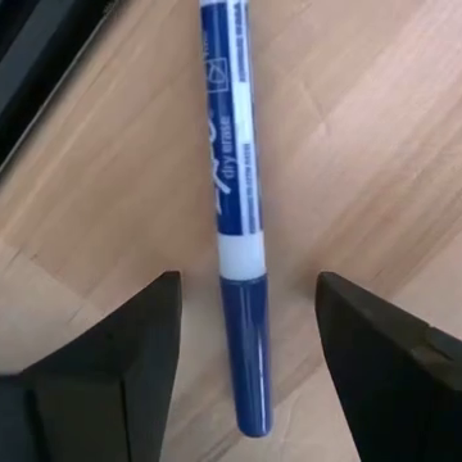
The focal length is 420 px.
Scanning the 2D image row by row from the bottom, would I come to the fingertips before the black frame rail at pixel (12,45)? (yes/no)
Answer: Yes
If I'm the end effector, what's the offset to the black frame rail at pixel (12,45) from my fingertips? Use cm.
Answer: left: 5, up: 6, forward: 1
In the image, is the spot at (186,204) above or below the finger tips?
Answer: Above
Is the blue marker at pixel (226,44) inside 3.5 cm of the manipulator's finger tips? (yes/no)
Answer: No
